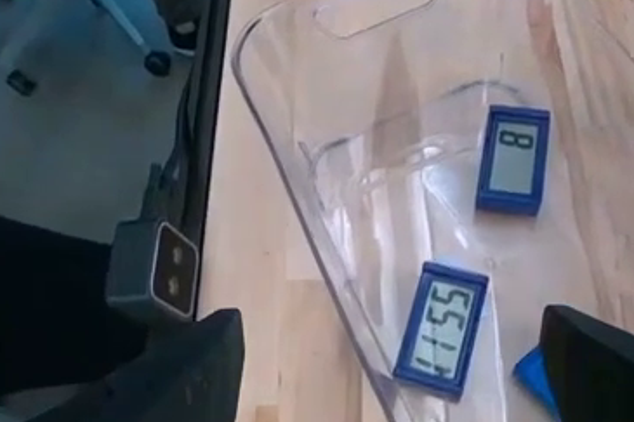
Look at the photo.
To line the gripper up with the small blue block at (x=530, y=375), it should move 7.4 centimeters to the right and 10.0 centimeters down.
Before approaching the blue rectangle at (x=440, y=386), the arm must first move 3.2 centimeters to the right and 10.8 centimeters down.
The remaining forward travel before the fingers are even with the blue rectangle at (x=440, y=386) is 13.1 centimeters.
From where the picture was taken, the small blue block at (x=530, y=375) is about 26.3 centimeters away.
